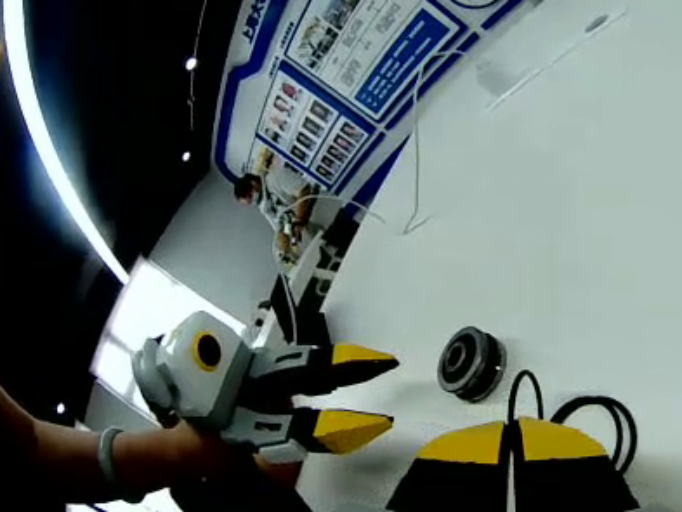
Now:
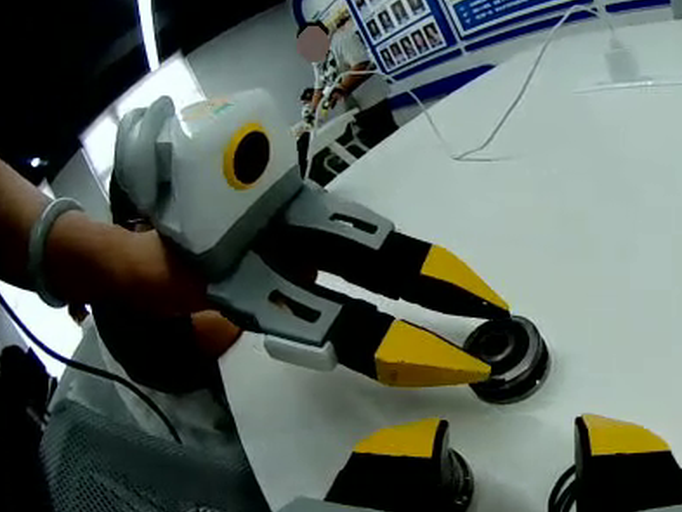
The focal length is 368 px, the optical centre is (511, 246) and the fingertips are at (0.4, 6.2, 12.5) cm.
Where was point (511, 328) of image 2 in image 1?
[462, 339]
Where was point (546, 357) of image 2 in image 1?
[495, 346]
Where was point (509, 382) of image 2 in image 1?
[472, 378]
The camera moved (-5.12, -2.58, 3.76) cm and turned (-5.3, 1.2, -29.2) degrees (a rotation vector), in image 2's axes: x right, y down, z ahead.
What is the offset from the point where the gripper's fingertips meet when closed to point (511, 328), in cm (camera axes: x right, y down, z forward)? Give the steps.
Match in image 1: (462, 339)
Lens distortion: small
With the camera's turn undone = (462, 339) rotated by (5.3, -1.2, 29.2) degrees = (425, 268)
Disparity in x = 425 - 511 = -86 px
Pixels from centre = 425 - 511 = -86 px
Depth = (focal length · move right - pixels from centre · move ahead) / disparity = (368 · (-5.12) - (-86) · 3.76) / (-86) = (-1884.16 - (-323.36)) / (-86) = -1560.8 / (-86) = 18.1 cm
Right of the camera = (x - centre x) · depth / focal length = (511 - 511) · 18.1 / 368 = 0.0 cm
Down from the camera = (y - centre y) · depth / focal length = (328 - 246) · 18.1 / 368 = 4.0 cm
From the fingertips = (right, down, depth) - fingertips = (0.0, 4.0, 18.1) - (0.4, 6.2, 12.5) = (-0.4, -2.2, 5.6) cm
Would the fingertips close on that exact spot? no
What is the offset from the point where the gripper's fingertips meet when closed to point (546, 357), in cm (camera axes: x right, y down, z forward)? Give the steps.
Match in image 1: (495, 346)
Lens distortion: small
With the camera's turn undone = (495, 346) rotated by (5.3, -1.2, 29.2) degrees = (450, 290)
Disparity in x = 450 - 546 = -96 px
Pixels from centre = 450 - 511 = -61 px
Depth = (focal length · move right - pixels from centre · move ahead) / disparity = (368 · (-5.12) - (-61) · 3.76) / (-96) = (-1884.16 - (-229.36)) / (-96) = -1654.8 / (-96) = 17.2 cm
Right of the camera ≈ 1.7 cm
Down from the camera ≈ 5.4 cm
From the fingertips = (right, down, depth) - fingertips = (1.7, 5.4, 17.2) - (0.4, 6.2, 12.5) = (1.3, -0.8, 4.7) cm
Would the fingertips close on that exact spot? no
